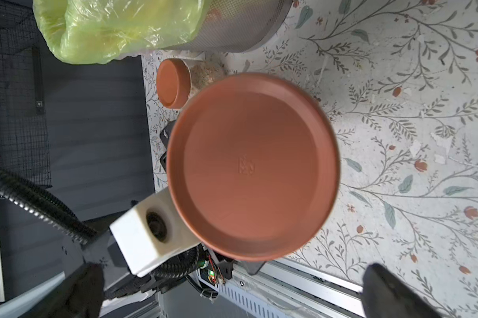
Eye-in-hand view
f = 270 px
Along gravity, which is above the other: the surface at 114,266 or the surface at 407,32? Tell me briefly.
It's the surface at 114,266.

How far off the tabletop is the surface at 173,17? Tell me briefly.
It's 20.9 centimeters up.

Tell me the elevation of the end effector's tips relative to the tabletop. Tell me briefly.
The tips are 28.5 centimeters up.

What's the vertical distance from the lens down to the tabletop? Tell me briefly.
The camera is at 34.5 centimeters.

